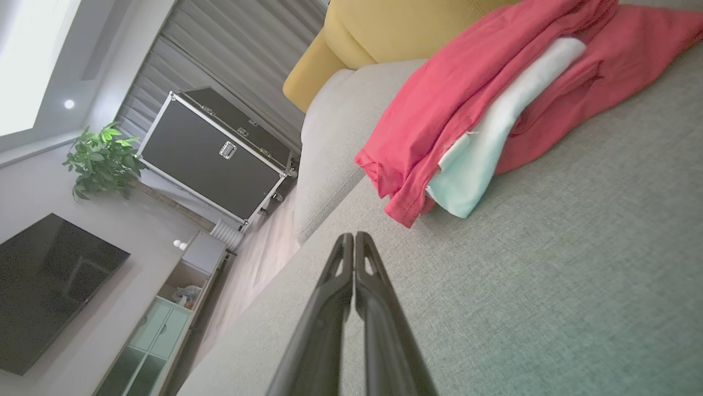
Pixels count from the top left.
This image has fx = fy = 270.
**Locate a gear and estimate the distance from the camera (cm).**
no gear in view

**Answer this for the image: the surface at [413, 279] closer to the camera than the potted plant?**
yep

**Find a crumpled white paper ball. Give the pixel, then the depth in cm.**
not found

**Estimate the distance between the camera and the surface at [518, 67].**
16 centimeters

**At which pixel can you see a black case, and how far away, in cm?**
[215, 153], 246 centimeters

